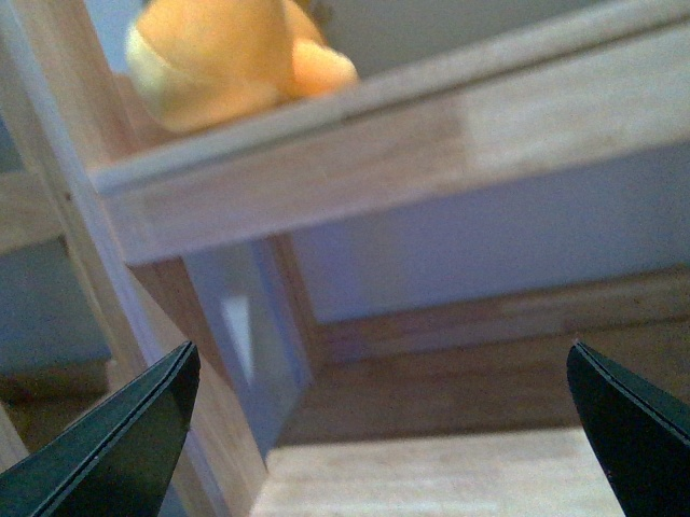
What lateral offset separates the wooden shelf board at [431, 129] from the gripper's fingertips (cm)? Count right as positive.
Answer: +3.8
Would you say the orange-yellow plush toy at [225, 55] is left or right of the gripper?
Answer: left
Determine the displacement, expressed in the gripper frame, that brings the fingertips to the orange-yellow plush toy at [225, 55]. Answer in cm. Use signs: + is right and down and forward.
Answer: (-8.1, -4.9, +21.1)
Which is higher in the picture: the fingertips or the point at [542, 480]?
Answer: the fingertips
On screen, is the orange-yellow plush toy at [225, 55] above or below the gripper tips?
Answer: above
